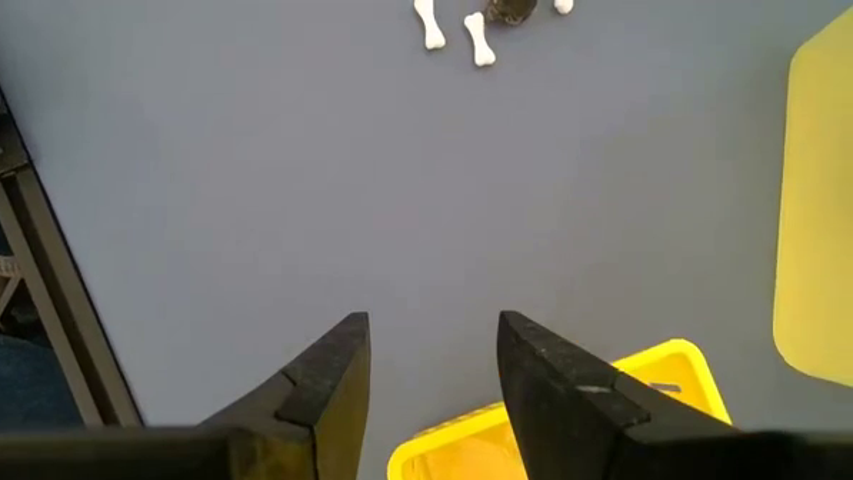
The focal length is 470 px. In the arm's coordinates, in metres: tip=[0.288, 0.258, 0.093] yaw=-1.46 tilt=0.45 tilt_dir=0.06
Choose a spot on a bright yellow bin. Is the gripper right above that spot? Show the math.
Bright yellow bin: at (457, 473)
Spot straight below the gripper: (412, 318)
Gap right in the picture ≈ 0.020 m
Gap up in the picture ≈ -0.066 m
Picture right, in the arm's axes = (cos(yaw), sin(yaw)) = (cos(-1.46), sin(-1.46)) = (0.111, -0.994)
Picture up, in the arm's axes = (-sin(yaw), cos(yaw)) = (0.994, 0.111)
Move = gap right · picture right + gap up · picture up = 0.020 · (0.111, -0.994) + (-0.066) · (0.994, 0.111) = (-0.063, -0.027) m
New position = tip + move = (0.288, 0.258) + (-0.063, -0.027) = (0.225, 0.231) m
Length of the move = √((-0.063)² + (-0.027)²) = 0.069 m
Lined up (within 0.02 m)? 0.069 ≥ 0.02, so no
